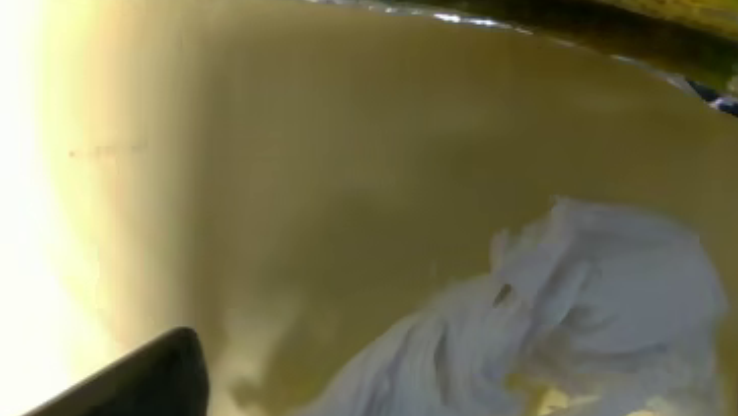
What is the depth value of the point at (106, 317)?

roughly 110 millimeters

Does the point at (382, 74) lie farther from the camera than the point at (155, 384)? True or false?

true

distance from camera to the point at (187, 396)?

roughly 91 millimeters

